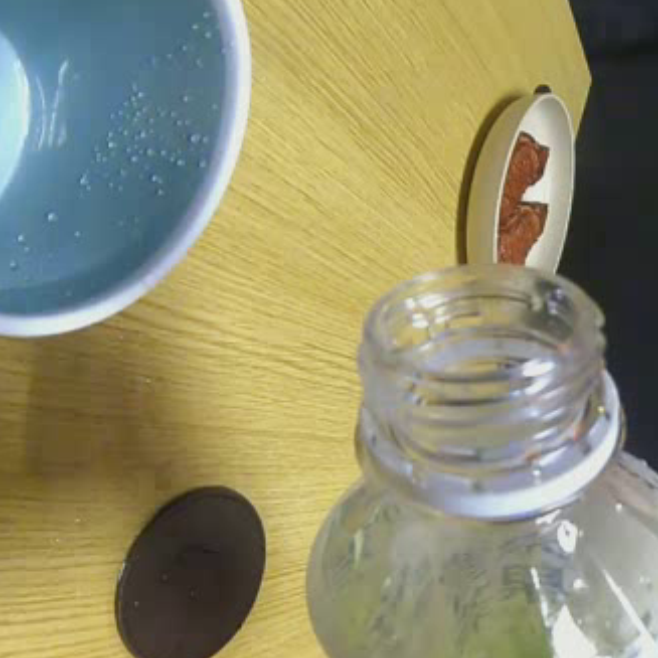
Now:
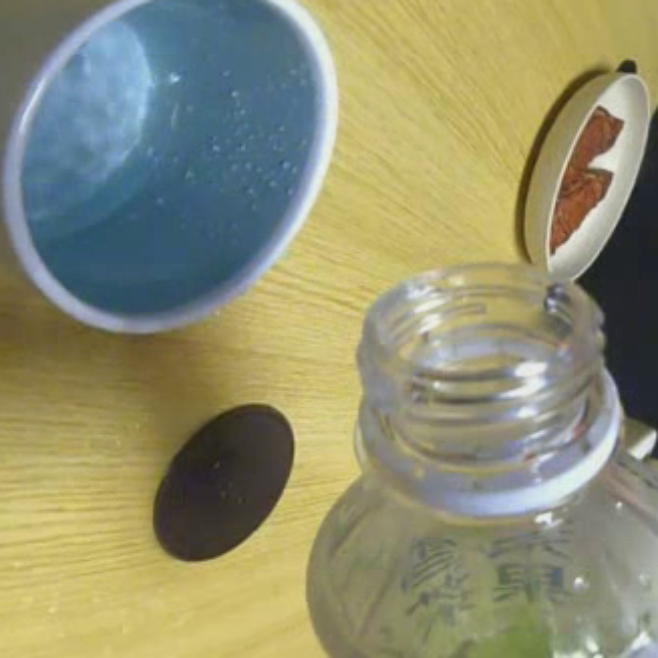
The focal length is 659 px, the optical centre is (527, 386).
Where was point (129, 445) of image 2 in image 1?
[74, 542]
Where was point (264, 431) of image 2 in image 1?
[227, 517]
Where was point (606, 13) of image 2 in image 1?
[512, 34]
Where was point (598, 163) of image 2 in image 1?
[531, 195]
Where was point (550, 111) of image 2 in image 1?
[474, 140]
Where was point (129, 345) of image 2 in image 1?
[56, 418]
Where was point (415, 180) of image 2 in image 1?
[346, 216]
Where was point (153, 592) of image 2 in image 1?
out of view
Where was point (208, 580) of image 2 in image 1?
out of view
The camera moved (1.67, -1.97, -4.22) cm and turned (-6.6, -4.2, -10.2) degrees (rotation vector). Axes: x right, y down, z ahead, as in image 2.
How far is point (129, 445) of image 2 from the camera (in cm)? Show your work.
Match in image 1: (74, 542)
Lens distortion: too large to triangulate
Depth by eye ≈ 28.6 cm
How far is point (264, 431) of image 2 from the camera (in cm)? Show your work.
Match in image 1: (227, 517)
Lens distortion: too large to triangulate
Depth by eye ≈ 38.0 cm
